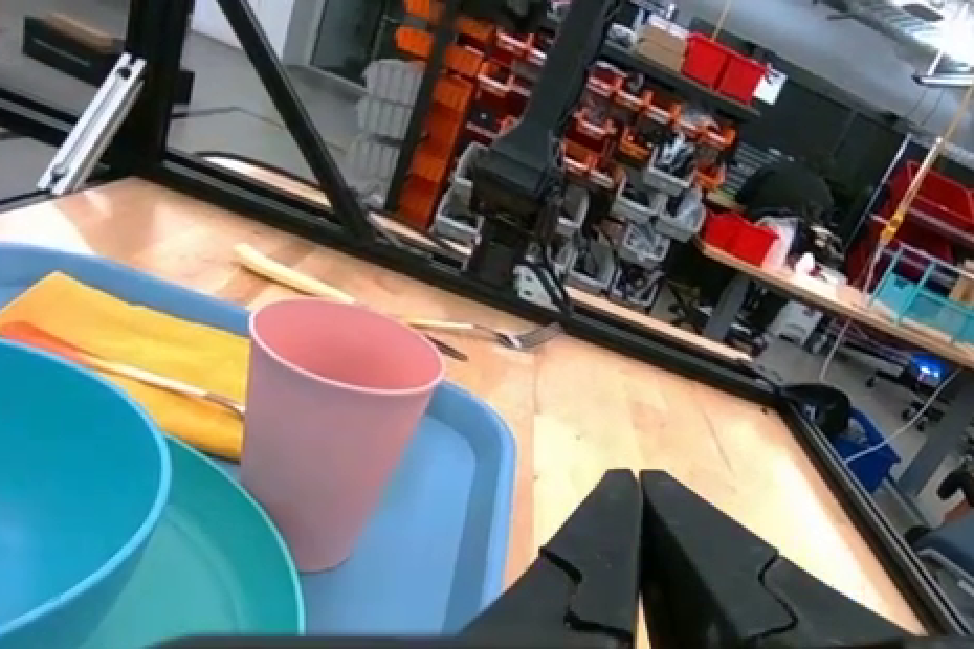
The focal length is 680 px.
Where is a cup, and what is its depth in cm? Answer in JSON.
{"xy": [304, 384], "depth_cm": 24.9}
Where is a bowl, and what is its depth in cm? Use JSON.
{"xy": [30, 451], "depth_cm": 25.0}
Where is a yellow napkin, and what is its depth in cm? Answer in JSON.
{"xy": [128, 333], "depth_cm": 40.6}
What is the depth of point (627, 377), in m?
0.696
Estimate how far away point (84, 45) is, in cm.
284.1
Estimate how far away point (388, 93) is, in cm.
226.6
